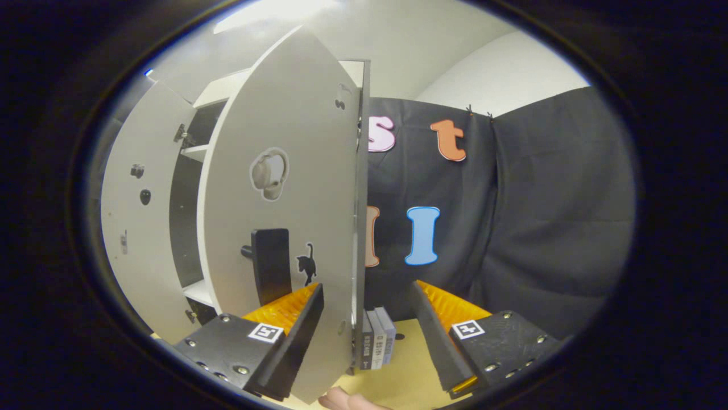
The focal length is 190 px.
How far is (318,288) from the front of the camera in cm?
13.7

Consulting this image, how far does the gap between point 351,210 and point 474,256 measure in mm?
849

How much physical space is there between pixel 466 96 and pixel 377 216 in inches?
56.78

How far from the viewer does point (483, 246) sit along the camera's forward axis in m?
0.83

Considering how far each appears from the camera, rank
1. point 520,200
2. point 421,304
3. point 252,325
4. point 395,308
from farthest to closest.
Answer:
1. point 395,308
2. point 520,200
3. point 421,304
4. point 252,325

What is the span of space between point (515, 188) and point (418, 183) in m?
0.54

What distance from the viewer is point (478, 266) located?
83.5 centimetres

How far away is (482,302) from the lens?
0.76 metres

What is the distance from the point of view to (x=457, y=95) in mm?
1224

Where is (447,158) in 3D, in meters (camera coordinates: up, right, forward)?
(0.304, 0.434, 0.848)

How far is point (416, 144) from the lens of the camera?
2.827ft

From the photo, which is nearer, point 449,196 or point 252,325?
point 252,325

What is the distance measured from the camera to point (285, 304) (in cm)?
10.2

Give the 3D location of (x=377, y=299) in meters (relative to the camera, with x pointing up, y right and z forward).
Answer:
(-0.523, 0.065, 0.834)

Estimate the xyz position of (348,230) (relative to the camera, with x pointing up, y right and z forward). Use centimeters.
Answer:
(-4.2, -2.8, 31.9)

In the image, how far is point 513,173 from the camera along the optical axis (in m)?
0.71

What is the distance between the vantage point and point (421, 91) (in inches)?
73.79

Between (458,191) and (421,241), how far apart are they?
0.35m

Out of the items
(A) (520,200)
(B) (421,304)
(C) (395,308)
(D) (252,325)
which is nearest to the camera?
(D) (252,325)

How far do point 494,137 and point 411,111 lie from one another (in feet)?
1.81

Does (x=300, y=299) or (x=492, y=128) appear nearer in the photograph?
(x=300, y=299)

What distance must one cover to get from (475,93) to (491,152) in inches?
29.90
